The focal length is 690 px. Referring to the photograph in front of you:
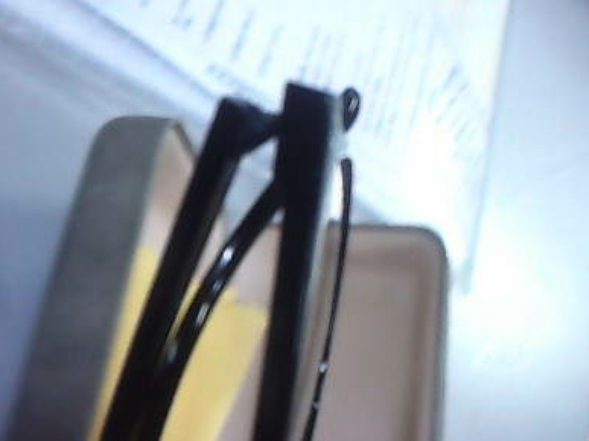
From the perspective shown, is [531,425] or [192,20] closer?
[192,20]

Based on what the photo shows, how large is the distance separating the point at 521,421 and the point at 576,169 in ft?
0.415

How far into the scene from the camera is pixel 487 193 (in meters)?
0.284

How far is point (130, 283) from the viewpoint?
136 millimetres

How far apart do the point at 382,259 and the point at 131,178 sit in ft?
0.261

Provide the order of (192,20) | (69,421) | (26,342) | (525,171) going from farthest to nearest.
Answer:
(525,171) → (192,20) → (26,342) → (69,421)

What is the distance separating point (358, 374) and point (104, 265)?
80 millimetres

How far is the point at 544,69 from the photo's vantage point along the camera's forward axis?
0.328 metres

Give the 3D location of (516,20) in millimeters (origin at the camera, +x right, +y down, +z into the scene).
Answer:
(105, -95, 324)

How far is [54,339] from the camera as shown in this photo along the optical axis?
0.134 metres

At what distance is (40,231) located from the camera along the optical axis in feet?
0.601

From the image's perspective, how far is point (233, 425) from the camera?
0.595 feet

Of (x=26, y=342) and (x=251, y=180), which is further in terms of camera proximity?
(x=251, y=180)

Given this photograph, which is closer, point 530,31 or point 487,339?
point 487,339

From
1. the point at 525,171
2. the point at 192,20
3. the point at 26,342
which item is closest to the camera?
the point at 26,342

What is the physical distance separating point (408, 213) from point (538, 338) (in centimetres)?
8.3

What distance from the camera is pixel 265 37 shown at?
0.753 ft

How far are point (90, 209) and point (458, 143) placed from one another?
0.563ft

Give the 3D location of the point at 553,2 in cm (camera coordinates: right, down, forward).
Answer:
(13.1, -11.1, 34.7)

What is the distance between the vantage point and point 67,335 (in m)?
0.133

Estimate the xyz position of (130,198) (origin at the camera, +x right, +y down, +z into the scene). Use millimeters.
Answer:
(-33, -4, 142)

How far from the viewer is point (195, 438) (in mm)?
173

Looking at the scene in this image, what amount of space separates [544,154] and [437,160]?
0.076m
